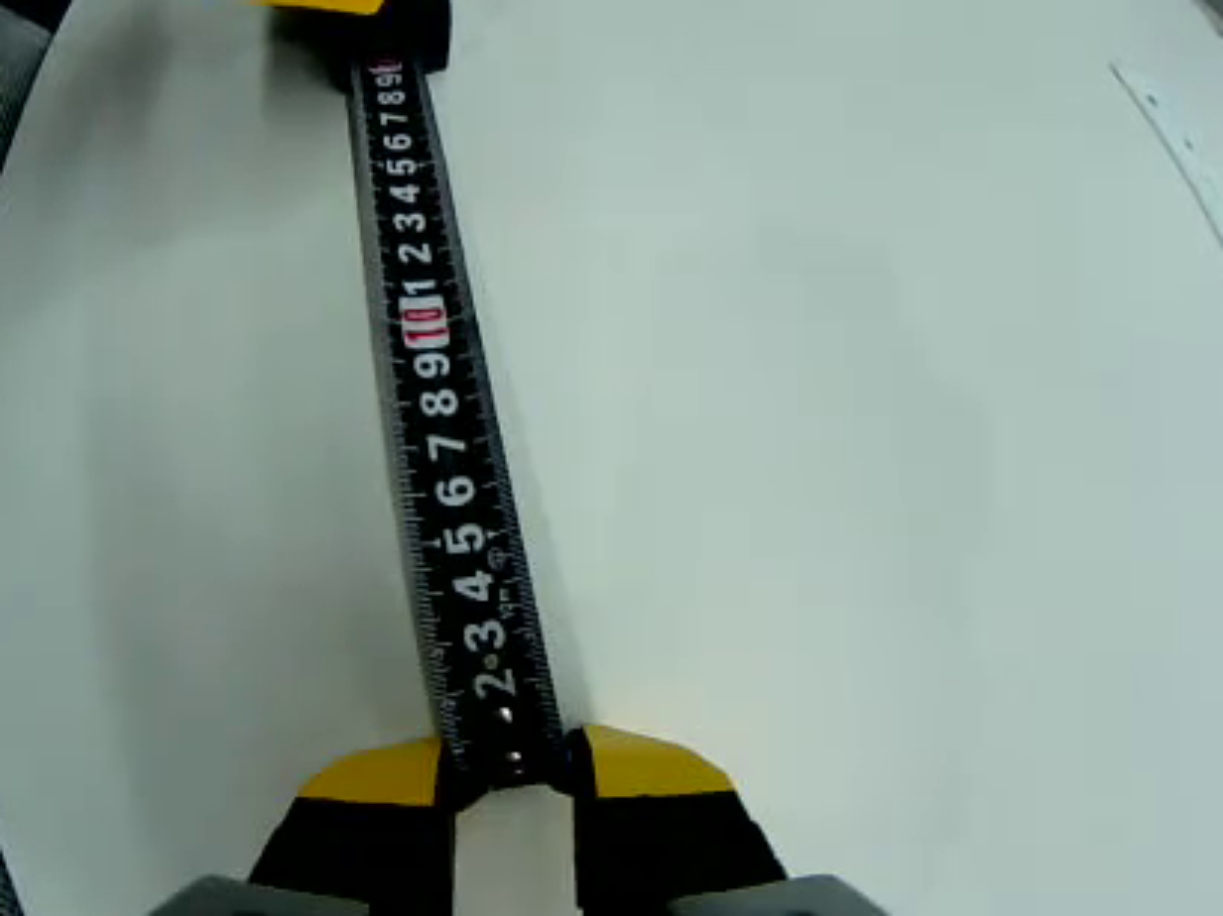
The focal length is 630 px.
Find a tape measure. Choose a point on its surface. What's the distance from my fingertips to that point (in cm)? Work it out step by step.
Where the fingertips would meet: at (539, 727), depth ≈ 12.5 cm
Tape measure: at (468, 572), depth ≈ 12.0 cm
Forward = object depth - fingertip depth = 12.0 - 12.5 = -0.5 cm
Right of the fingertips ≈ -1.4 cm
Down from the fingertips ≈ -3.6 cm
Distance = √(forward² + right² + down²) = √((-0.5)² + (-1.4)² + (-3.6)²) = 3.9 cm
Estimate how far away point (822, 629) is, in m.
0.129
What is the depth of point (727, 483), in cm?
14.0
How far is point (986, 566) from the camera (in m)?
0.130
